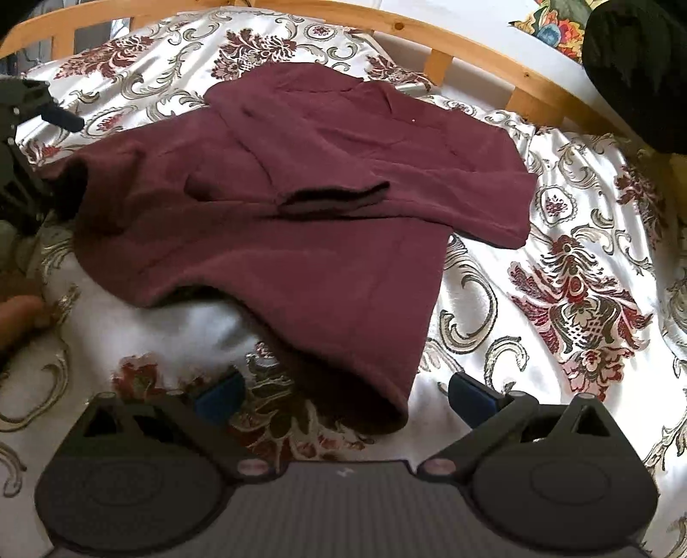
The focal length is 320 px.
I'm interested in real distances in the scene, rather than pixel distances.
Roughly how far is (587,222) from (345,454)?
0.383 m

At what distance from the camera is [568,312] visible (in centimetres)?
23.5

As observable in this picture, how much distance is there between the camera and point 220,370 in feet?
0.417

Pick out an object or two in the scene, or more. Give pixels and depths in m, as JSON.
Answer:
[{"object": "wooden rail", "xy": [472, 43], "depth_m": 0.451}]

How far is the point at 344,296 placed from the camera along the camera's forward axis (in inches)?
6.64

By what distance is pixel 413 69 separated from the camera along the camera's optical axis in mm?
555

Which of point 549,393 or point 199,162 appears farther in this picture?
point 199,162

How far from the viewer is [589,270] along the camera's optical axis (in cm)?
24.7

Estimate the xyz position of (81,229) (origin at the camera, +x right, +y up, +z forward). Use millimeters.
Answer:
(-183, 48, 159)

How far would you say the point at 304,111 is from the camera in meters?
0.376

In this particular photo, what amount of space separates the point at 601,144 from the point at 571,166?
12.1 centimetres

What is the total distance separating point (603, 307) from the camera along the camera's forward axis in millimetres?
206

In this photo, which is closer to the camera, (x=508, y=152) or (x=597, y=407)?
(x=597, y=407)

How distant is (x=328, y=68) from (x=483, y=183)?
1.206 ft

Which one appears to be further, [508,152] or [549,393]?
[508,152]

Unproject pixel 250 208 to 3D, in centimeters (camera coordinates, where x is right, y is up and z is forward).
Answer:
(-6.6, 6.2, 20.6)

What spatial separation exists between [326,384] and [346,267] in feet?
0.245

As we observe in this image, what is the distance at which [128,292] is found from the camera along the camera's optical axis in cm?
13.6
